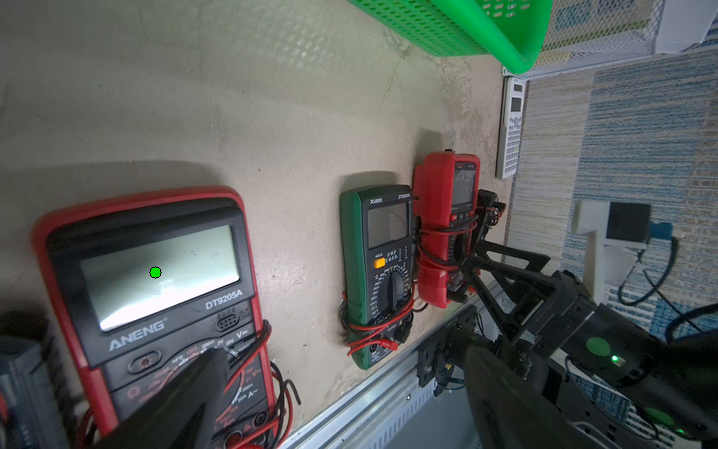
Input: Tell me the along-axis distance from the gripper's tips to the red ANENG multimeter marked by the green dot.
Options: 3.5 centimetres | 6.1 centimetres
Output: 3.5 centimetres
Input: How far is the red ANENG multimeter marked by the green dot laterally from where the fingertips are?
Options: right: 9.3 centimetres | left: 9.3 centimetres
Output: left: 9.3 centimetres
